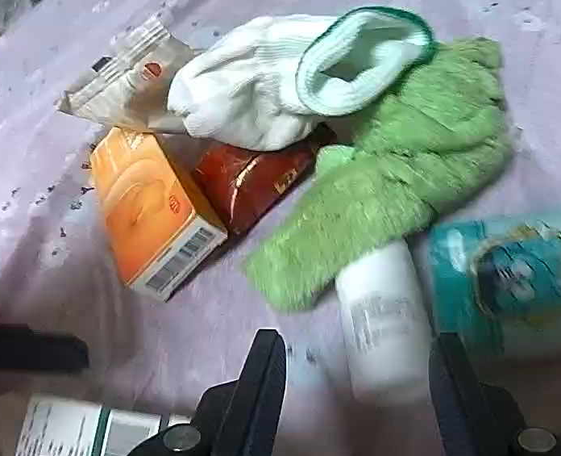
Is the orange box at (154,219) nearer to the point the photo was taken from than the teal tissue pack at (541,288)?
no
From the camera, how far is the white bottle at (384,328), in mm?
In this image, the depth of the white bottle at (384,328) is roughly 151 millimetres.
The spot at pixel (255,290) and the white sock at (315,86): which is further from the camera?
Between the spot at pixel (255,290) and the white sock at (315,86), the greater distance from the camera belongs to the spot at pixel (255,290).
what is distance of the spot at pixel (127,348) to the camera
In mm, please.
In this image, the depth of the spot at pixel (127,348) is roughly 210 millimetres.
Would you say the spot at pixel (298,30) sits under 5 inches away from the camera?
no
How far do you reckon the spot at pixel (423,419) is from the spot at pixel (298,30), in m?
Measured in 3D, the distance from the spot at pixel (423,419) to the spot at pixel (298,30) is 0.147 metres.
